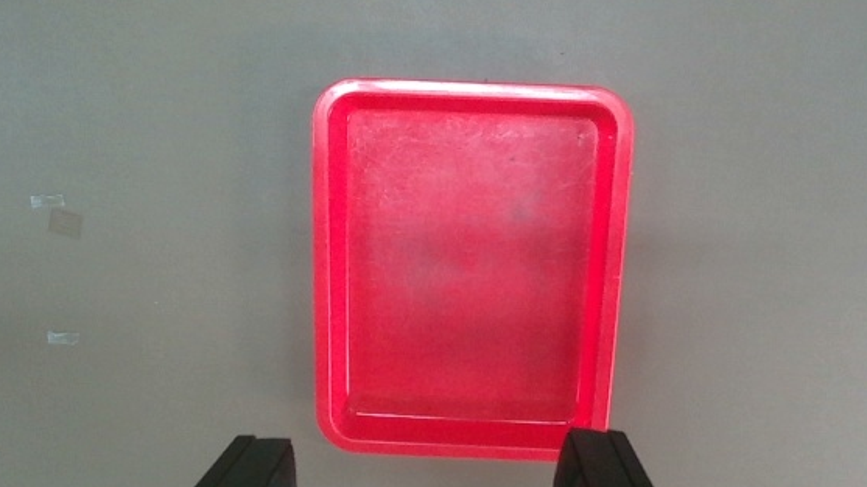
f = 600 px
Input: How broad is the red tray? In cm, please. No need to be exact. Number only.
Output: 26
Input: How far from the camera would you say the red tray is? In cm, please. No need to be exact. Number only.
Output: 54
